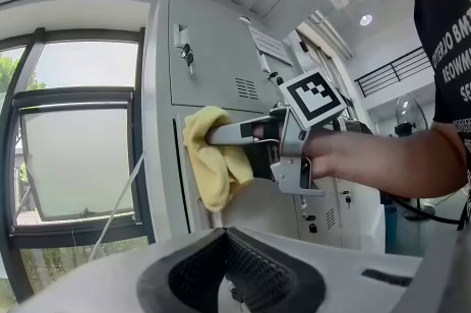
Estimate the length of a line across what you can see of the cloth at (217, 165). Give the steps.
True size ≈ 15.1 cm
Opposite edges: (195, 113), (232, 198)
Size in pixels = √((232 − 195)² + (198 − 113)²) = 93 px
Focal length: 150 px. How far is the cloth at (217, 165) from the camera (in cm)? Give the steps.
Depth = focal length × true size / size in pixels = 150 × 15.1 / 93 = 24.4 cm
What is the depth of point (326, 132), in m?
0.181
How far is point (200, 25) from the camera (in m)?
0.390
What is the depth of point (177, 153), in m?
0.268
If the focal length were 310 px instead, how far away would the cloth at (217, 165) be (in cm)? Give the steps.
Depth = focal length × true size / size in pixels = 310 × 15.1 / 93 = 50.3 cm
